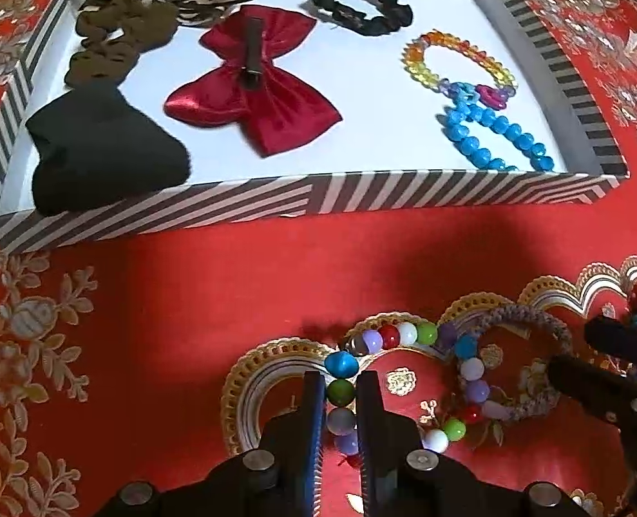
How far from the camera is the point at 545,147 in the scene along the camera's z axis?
0.198 metres

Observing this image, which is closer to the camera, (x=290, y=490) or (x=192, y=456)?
(x=290, y=490)

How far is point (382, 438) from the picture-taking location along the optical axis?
0.083 metres

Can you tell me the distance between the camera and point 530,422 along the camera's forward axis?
5.97 inches

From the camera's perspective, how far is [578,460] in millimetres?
147

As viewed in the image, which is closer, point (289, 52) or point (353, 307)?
point (353, 307)

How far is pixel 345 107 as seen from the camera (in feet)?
0.645

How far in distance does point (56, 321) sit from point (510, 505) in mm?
173

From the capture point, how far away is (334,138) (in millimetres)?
188

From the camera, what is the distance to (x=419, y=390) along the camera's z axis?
0.500 feet

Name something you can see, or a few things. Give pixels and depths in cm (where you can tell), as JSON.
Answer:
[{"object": "red bow", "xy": [256, 85], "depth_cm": 17.8}, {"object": "grey braided bracelet", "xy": [529, 358]}, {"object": "striped tray", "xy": [278, 201], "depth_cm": 15.3}, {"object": "multicolour bead bracelet", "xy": [410, 339]}]

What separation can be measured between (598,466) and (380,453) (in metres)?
0.162

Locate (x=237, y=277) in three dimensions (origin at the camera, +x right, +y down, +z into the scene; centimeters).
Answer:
(-3.3, 0.8, 16.0)

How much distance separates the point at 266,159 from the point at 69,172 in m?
0.093

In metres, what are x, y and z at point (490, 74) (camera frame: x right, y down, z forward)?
(0.113, -0.126, 0.229)

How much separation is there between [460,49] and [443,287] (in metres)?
0.171

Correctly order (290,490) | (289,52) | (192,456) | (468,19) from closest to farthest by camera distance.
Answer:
(290,490)
(192,456)
(289,52)
(468,19)

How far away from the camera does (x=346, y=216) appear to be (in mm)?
176
